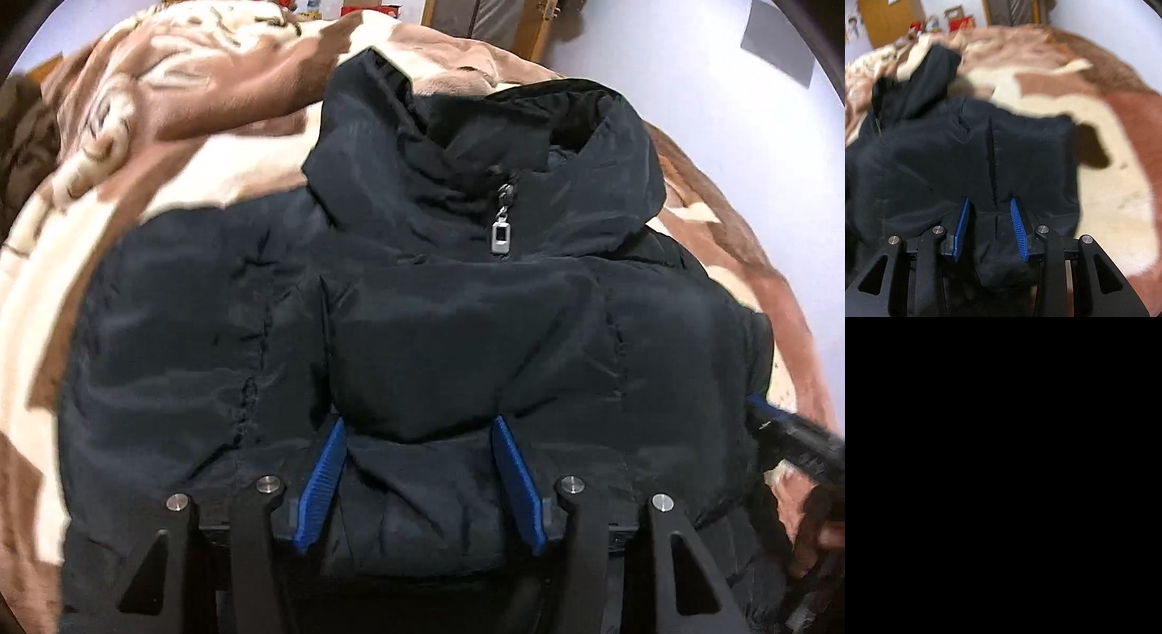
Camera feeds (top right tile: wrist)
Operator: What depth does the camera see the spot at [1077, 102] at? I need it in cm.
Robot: 21.3 cm
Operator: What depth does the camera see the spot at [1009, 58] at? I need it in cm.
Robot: 36.9 cm
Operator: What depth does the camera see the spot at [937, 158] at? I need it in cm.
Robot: 12.4 cm
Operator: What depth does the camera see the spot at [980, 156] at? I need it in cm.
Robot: 12.3 cm
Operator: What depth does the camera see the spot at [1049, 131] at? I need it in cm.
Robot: 13.8 cm
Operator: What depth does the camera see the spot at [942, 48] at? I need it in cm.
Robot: 18.8 cm
